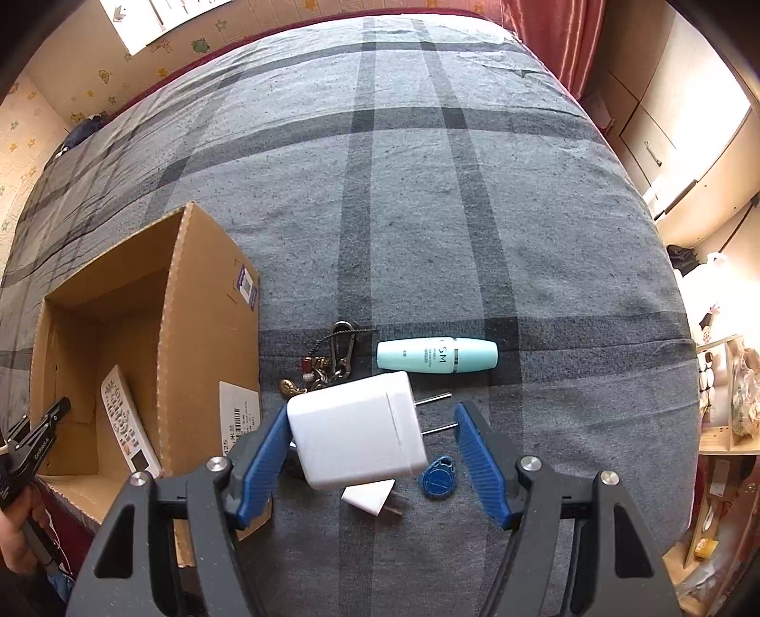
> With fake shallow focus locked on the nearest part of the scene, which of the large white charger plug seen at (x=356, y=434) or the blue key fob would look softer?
the blue key fob
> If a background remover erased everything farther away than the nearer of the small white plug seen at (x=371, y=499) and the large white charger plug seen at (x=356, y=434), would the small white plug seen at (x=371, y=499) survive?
no
